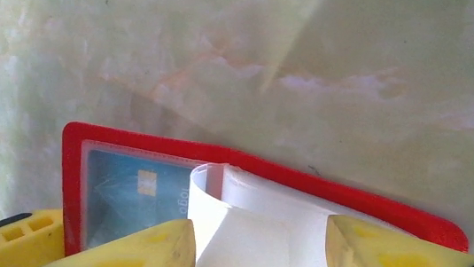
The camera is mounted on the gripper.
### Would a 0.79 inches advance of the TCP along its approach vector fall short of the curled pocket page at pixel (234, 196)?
yes

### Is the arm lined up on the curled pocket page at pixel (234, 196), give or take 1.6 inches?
yes

